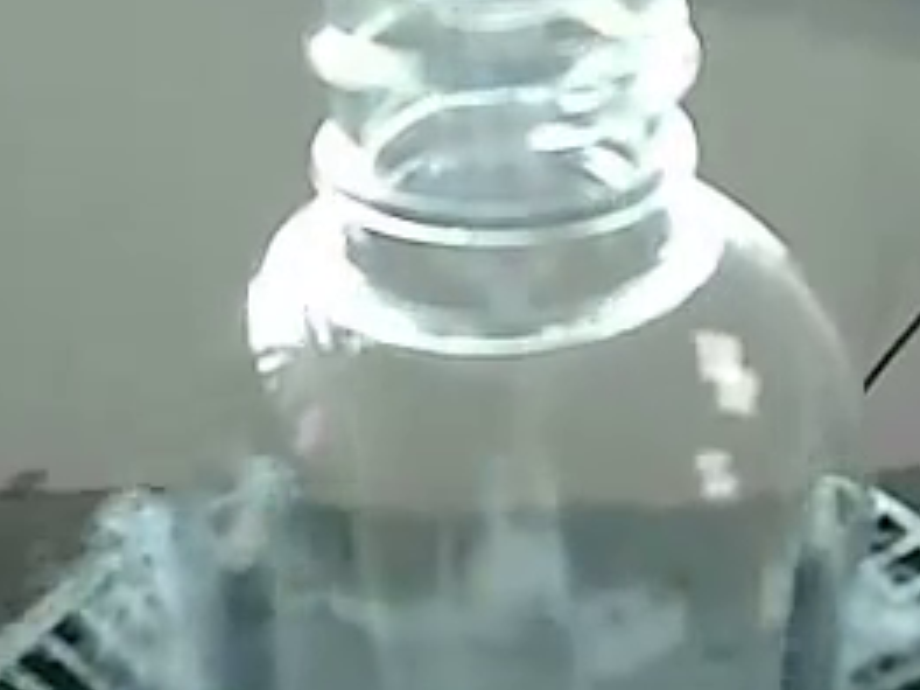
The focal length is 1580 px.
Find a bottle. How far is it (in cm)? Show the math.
Pixel: (519, 681)
Edge pixels: (238, 486), (853, 558)
Span in pixels = √((853 - 238)² + (558 - 486)²) = 619 px
Actual span ≈ 4.1 cm
Depth = focal length × actual span / span in pixels = 1580 × 4.1 / 619 = 10.5 cm
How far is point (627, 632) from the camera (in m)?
0.10
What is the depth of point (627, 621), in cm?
10.1
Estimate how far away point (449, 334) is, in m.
0.10
